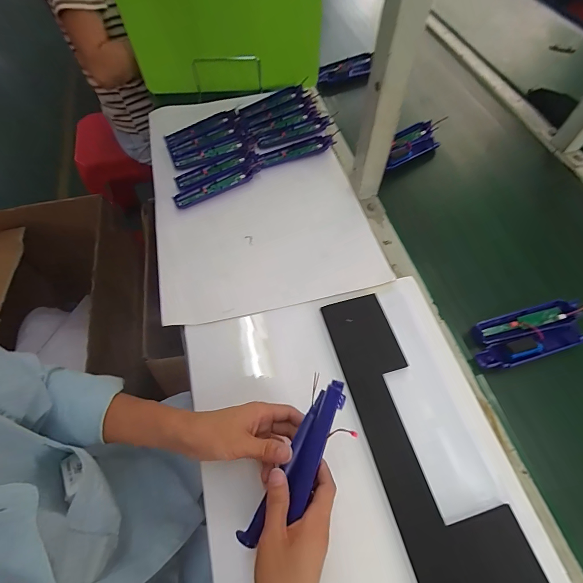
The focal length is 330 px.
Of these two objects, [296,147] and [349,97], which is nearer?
[296,147]

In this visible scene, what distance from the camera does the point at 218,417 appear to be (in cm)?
37.0

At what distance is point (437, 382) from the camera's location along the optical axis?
464 mm

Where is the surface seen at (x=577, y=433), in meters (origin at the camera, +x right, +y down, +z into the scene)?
(0.669, 0.333, 0.767)

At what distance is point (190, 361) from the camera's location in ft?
1.56

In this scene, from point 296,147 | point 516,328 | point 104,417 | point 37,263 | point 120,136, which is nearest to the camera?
point 104,417

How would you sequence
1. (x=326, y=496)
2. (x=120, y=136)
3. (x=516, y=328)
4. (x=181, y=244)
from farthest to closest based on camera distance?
1. (x=120, y=136)
2. (x=181, y=244)
3. (x=516, y=328)
4. (x=326, y=496)

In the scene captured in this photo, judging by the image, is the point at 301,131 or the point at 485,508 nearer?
the point at 485,508

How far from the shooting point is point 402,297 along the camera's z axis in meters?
0.51

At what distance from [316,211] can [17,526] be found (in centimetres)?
52.2

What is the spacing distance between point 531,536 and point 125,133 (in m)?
1.22

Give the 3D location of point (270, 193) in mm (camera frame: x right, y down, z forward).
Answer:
(-39, -182, 612)

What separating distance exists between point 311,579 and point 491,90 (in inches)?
39.46

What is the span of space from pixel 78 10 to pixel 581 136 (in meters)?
1.06

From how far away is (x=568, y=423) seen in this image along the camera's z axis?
2.590 feet

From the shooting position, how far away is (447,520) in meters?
0.38

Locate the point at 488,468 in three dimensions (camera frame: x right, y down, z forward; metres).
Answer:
(0.245, 0.220, 0.408)

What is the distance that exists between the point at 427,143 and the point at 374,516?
68.3 centimetres

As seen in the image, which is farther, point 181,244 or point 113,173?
point 113,173

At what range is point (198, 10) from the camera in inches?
20.09

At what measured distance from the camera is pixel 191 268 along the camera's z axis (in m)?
0.55

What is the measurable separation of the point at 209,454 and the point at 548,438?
0.87m

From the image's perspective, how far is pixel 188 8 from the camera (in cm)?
50.2
